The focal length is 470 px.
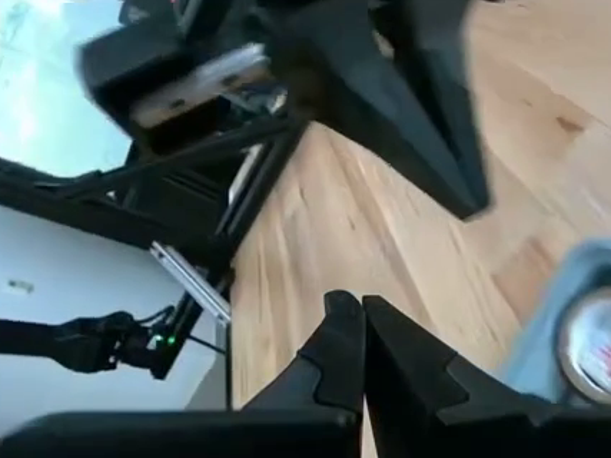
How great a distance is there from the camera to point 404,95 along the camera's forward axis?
0.137 m

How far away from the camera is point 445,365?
0.069 meters

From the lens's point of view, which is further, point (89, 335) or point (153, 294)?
point (153, 294)

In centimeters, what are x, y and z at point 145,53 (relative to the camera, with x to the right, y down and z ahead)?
(-4.7, -5.1, 13.9)

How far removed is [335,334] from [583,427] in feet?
0.167

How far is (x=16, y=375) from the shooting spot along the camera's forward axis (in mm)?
2593

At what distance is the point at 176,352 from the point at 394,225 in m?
0.552

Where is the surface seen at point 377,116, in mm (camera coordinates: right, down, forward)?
(22, -34, 141)

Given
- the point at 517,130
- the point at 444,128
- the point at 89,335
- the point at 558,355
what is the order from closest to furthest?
the point at 444,128
the point at 558,355
the point at 517,130
the point at 89,335

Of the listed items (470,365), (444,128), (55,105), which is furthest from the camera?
(55,105)

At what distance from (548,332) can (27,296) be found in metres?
2.795

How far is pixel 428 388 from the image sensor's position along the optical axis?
0.208 ft

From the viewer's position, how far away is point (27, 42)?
2.358 m

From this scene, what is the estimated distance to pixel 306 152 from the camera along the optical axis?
536mm

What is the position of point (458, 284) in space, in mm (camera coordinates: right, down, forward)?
(83, 30, 250)

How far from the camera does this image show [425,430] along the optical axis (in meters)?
0.061

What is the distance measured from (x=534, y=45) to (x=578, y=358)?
0.602ft

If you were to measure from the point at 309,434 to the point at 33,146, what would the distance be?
2.672 metres

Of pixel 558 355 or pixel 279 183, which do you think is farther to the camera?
pixel 279 183

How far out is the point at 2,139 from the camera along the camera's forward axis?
2273 mm

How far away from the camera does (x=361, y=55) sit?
0.137 m

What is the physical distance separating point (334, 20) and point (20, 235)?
2.841 metres

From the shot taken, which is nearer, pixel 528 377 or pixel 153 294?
pixel 528 377
